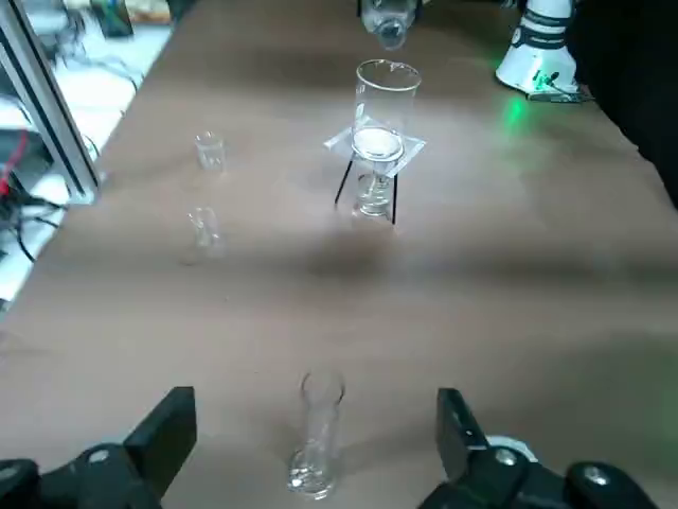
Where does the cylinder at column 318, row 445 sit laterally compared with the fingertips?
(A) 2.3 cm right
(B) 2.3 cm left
B

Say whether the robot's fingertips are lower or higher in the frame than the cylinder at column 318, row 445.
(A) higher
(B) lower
A

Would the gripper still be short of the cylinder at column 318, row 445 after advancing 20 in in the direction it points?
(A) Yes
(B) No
B

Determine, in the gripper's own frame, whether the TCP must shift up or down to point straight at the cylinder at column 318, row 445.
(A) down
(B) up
A

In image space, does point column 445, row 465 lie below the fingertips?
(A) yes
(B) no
A

